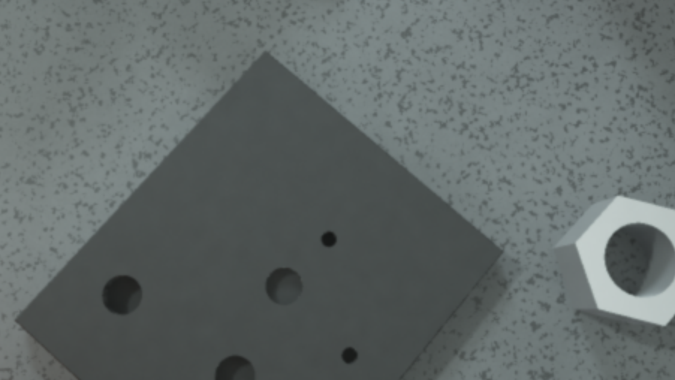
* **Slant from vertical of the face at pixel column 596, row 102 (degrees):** 90
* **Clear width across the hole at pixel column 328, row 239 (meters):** 0.005
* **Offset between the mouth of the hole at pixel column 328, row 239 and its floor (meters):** 0.005
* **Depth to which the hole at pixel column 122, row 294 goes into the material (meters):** 0.006
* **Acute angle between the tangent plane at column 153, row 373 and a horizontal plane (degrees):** 0
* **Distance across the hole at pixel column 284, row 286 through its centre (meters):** 0.010
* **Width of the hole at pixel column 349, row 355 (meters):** 0.005
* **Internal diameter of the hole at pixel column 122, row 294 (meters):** 0.011
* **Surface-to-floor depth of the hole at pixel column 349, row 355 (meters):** 0.004
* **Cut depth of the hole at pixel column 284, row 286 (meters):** 0.003
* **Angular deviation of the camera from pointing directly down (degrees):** 11
